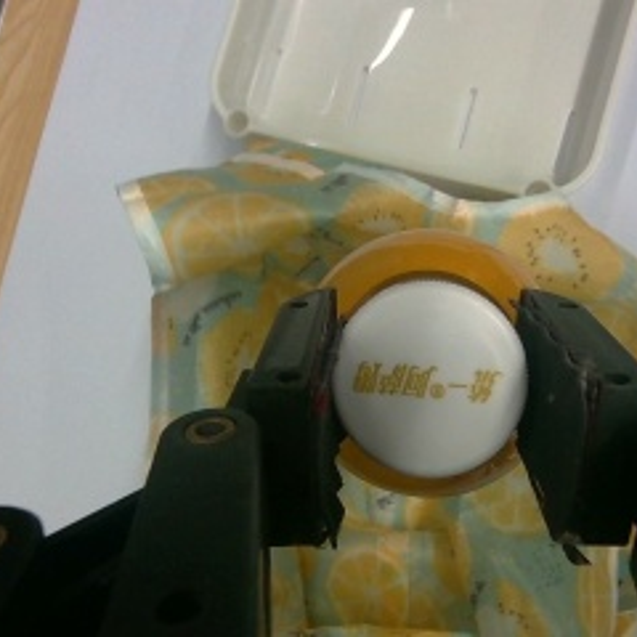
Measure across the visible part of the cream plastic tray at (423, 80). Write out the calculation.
Physical span ≈ 21.2 cm
Edge pixels: (213, 99), (611, 99)
Span in the image = 611 − 213 = 398 px
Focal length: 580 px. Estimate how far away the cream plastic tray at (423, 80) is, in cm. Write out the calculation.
Distance from the camera = focal length × physical span ÷ span in the image = 580 × 21.2 ÷ 398 = 30.9 cm
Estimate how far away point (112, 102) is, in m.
0.363
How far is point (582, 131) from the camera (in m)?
0.309
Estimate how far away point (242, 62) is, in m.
0.326
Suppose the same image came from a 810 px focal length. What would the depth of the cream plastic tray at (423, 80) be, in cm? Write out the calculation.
Distance from the camera = focal length × physical span ÷ span in the image = 810 × 21.2 ÷ 398 = 43.1 cm
